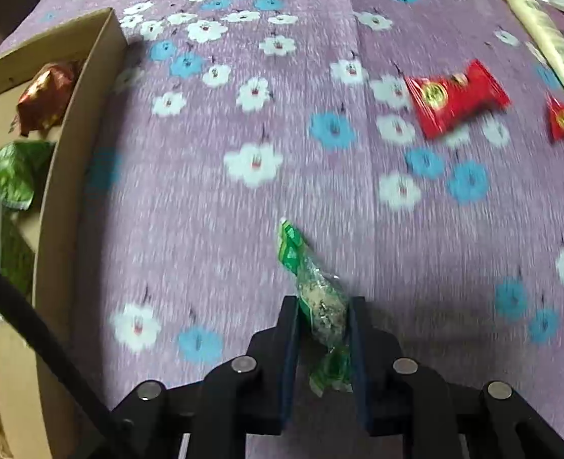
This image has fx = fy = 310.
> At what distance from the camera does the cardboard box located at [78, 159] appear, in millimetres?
134
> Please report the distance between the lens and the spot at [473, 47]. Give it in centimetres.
16.1
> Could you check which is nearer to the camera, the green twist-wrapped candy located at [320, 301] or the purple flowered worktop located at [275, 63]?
green twist-wrapped candy
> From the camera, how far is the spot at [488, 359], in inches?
4.4
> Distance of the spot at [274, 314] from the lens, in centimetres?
12.5
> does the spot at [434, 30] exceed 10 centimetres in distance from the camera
yes
